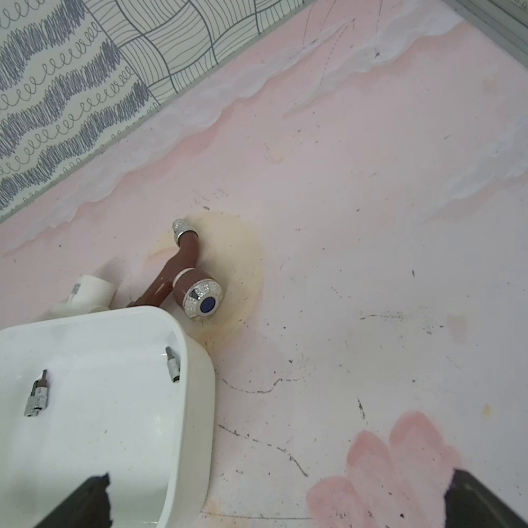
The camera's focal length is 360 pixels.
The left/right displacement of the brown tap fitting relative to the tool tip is 8.3 centimetres left.
